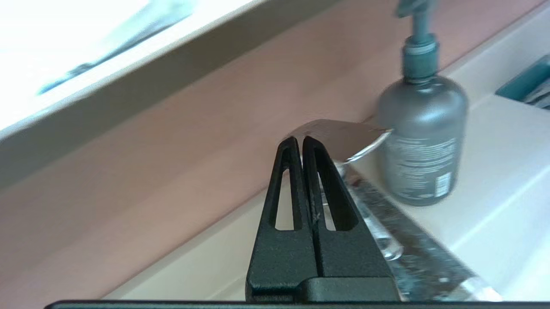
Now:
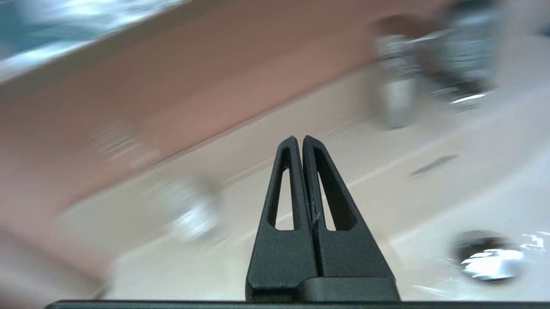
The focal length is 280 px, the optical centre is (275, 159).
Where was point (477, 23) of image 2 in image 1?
[423, 128]
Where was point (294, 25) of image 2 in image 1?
[158, 154]
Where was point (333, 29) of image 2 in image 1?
[225, 145]
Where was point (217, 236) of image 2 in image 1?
out of view
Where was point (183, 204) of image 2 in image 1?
out of view
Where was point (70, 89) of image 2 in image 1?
out of view
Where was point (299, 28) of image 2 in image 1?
[169, 156]
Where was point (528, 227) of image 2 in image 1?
out of view
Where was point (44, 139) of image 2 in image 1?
out of view
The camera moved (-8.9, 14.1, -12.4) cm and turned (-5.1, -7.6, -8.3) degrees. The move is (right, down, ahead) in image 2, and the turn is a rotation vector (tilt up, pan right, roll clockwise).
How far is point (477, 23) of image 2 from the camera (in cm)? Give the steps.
Match in image 1: (423, 128)
Lens distortion: small
Corrected for the turn = (423, 128) rotated by (5.1, 7.6, 8.3) degrees = (482, 126)
Parallax in y = 126 - 23 = 103 px
Pixels from centre = 126 - 159 = -33 px
Depth = (focal length × move down - pixels from centre × move ahead) / parallax = (280 × 14.1 - (-33) × (-12.4)) / 103 = (3948 - 409.2) / 103 = 3538.8 / 103 = 34.4 cm
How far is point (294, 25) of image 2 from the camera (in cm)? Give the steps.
Match in image 1: (158, 154)
Lens distortion: small
Corrected for the turn = (158, 154) rotated by (5.1, 7.6, 8.3) degrees = (202, 116)
Parallax in x = 202 - 294 = -92 px
Pixels from centre = 202 - 275 = -73 px
Depth = (focal length × move right - pixels from centre × move ahead) / parallax = (280 × (-8.9) - (-73) × (-12.4)) / (-92) = (-2492 - 905.2) / (-92) = -3397.2 / (-92) = 36.9 cm
